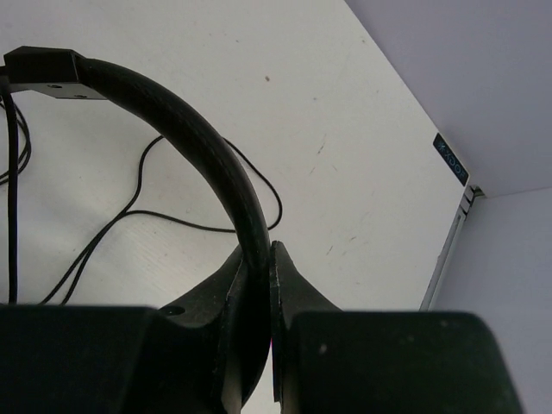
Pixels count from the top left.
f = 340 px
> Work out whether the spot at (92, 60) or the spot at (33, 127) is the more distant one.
the spot at (33, 127)
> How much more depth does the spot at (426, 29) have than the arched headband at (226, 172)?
38.8 centimeters
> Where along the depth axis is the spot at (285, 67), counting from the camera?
43.7 centimeters
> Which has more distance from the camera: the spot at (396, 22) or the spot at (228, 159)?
the spot at (396, 22)
